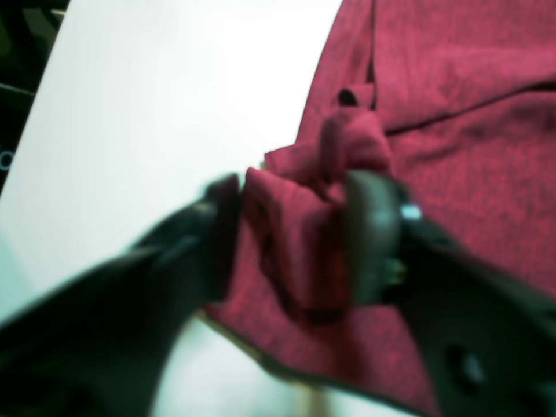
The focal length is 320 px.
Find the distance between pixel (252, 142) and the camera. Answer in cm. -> The depth is 16.9 centimetres.
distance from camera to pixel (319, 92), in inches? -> About 6.6 inches.
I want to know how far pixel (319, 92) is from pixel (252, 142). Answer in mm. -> ~45 millimetres
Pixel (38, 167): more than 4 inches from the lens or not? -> Yep.
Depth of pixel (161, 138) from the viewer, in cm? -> It's about 17.6 centimetres away.
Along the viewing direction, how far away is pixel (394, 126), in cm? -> It's roughly 15.8 centimetres from the lens.
